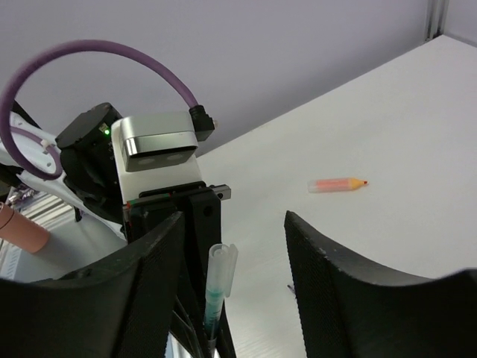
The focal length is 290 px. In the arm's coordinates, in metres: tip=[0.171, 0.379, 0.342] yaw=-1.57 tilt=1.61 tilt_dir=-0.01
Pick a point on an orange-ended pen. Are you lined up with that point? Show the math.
Orange-ended pen: pixel (341, 184)
Where the gripper would land if lowered straight down: (316, 356)
Gap right in the picture ~ 0.094 m
Gap up in the picture ~ 0.261 m
Picture right, in the arm's axes = (cos(yaw), sin(yaw)) = (cos(-1.57), sin(-1.57)) = (0.001, -1.000)
Picture up, in the arm's axes = (-sin(yaw), cos(yaw)) = (1.000, 0.001)
Move = gap right * picture right + gap up * picture up = 0.094 * (0.001, -1.000) + 0.261 * (1.000, 0.001) = (0.261, -0.094) m
New position = tip + move = (0.171, 0.379) + (0.261, -0.094) = (0.432, 0.285) m
Length of the move = sqrt(0.261**2 + (-0.094)**2) = 0.277 m
Lined up (within 0.02 m)? 0.277 >= 0.02, so no
